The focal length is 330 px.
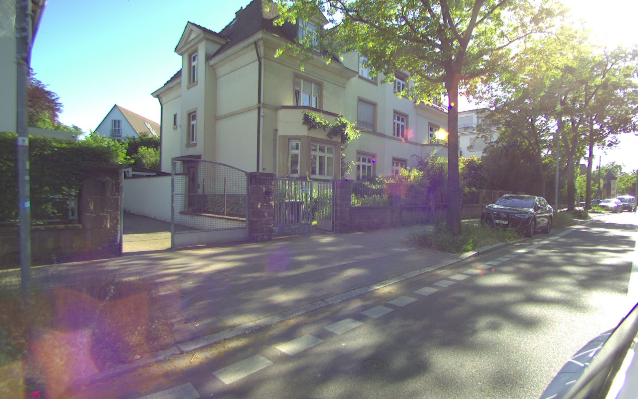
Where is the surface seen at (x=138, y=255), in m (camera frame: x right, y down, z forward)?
(-3.46, 1.14, 6.49)

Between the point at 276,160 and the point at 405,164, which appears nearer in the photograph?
the point at 276,160

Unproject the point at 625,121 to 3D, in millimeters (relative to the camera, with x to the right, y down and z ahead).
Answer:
(30013, -6910, 31817)

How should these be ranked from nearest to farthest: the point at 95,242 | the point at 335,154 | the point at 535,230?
the point at 95,242
the point at 535,230
the point at 335,154

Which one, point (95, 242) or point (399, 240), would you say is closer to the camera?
point (95, 242)

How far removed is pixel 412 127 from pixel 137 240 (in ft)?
68.0

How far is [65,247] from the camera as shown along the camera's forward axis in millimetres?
5904

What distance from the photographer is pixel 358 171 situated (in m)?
23.4

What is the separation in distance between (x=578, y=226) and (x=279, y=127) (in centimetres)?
1632

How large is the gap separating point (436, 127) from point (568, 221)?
1237 centimetres

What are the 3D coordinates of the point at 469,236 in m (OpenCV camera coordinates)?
(4.58, 1.17, 9.75)

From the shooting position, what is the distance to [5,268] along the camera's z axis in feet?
17.4

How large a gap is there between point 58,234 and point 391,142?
1978 centimetres

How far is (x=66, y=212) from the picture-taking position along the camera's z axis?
6.14 meters

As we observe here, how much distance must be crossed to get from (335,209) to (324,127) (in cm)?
571

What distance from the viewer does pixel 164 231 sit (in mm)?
10164

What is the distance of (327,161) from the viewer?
16.5 meters

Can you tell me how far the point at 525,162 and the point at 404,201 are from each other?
64.5 ft

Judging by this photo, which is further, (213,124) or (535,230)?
(213,124)

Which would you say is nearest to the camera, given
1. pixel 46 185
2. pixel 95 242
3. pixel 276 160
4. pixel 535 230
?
pixel 46 185

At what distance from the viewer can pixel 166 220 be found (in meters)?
13.2

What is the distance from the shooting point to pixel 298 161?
1529 cm

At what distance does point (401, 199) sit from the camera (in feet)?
51.9
